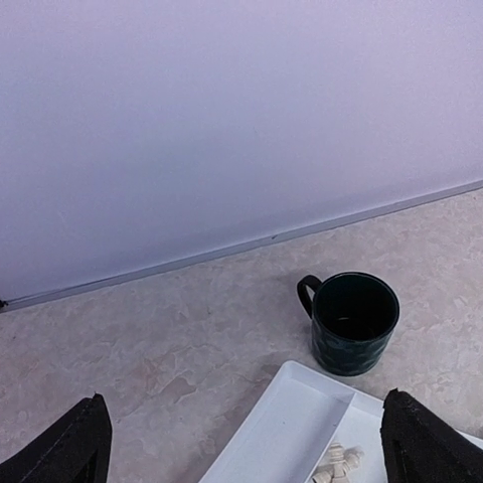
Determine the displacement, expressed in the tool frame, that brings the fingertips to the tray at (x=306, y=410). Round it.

3 inches to the right, 9 inches down, 7 inches forward.

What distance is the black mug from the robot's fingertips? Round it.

Roughly 13 inches.

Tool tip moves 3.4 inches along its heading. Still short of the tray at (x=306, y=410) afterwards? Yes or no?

Yes.

